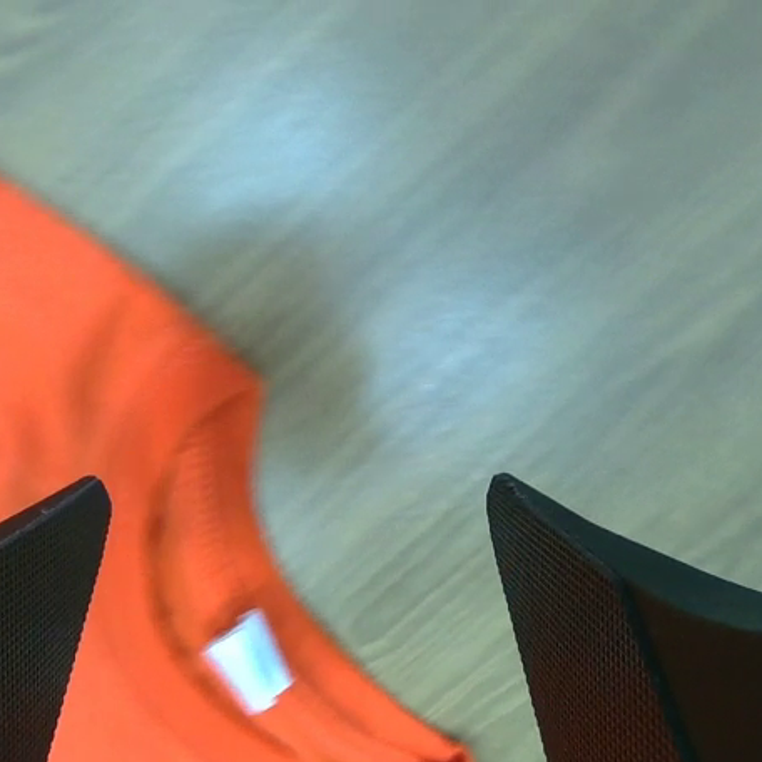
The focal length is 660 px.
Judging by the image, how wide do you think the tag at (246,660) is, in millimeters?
Approx. 20 mm.

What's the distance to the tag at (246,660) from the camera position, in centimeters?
Approx. 20.5 cm.

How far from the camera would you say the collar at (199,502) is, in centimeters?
Approx. 21.8 cm.

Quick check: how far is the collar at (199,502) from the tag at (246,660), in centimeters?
Approx. 5.2 cm.

